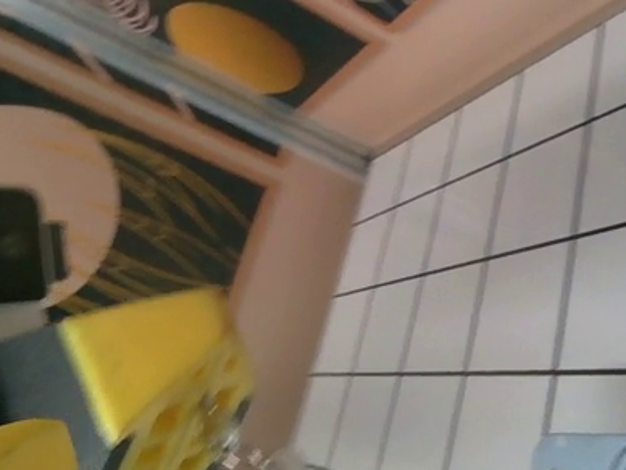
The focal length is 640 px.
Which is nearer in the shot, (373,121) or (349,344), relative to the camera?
(349,344)

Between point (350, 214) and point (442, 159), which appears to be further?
point (350, 214)

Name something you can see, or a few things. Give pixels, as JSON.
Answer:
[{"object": "small blurred silvery key", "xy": [257, 462]}]

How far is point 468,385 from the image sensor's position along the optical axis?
0.500 meters

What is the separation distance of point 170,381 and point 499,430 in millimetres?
352

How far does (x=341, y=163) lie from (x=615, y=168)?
1.715ft

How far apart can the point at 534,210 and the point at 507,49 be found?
0.214 metres

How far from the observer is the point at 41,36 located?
807 millimetres

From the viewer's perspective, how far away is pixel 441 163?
686mm

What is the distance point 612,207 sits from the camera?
1.409 feet

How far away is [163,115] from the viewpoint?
85.5cm

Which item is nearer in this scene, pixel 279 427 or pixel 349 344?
pixel 349 344

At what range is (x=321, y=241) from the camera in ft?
2.971

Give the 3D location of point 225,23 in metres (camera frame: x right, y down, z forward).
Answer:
(-0.103, -0.250, 0.751)

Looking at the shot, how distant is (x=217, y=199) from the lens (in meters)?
0.864

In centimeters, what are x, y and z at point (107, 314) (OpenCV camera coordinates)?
(-5.1, 2.0, 16.3)

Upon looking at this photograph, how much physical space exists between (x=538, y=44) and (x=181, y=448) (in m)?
0.550

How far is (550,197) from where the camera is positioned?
19.45 inches
